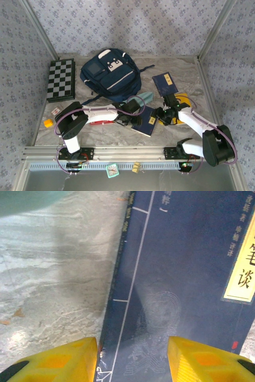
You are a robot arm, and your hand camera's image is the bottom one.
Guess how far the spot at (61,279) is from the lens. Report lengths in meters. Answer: About 0.082 meters.
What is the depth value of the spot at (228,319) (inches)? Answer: About 5.3 inches.
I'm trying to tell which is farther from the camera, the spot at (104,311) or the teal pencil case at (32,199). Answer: The spot at (104,311).
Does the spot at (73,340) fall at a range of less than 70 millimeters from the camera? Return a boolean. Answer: False
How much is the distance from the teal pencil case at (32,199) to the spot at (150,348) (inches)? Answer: About 4.4 inches.
